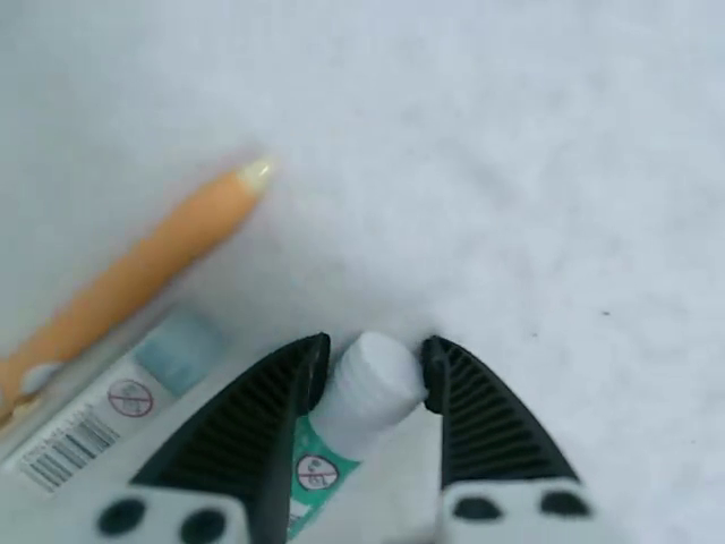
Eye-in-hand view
So is the green-labelled glue stick at [380, 387] further from the camera than 2 inches, would you say? (yes/no)
Yes
Which of the spot at pixel [70, 129] or the spot at pixel [214, 418] is the shorter distance from the camera?
The spot at pixel [214, 418]
Quick one: the spot at pixel [135, 149] nearer the lens than the spot at pixel [432, 490]? (yes/no)
Yes
Who's closer to the camera, the spot at pixel [638, 112] or the spot at pixel [649, 444]?
The spot at pixel [638, 112]
Estimate the distance between the camera and the spot at pixel [450, 169]. Report lengths in inches.
4.7 inches
The spot at pixel [214, 418] is how far from the spot at pixel [432, 490] (inches)?
3.5 inches
Calculate the distance from the green-labelled glue stick at [380, 387] to the spot at pixel [135, 149]. Report lengths in inches.
3.1 inches
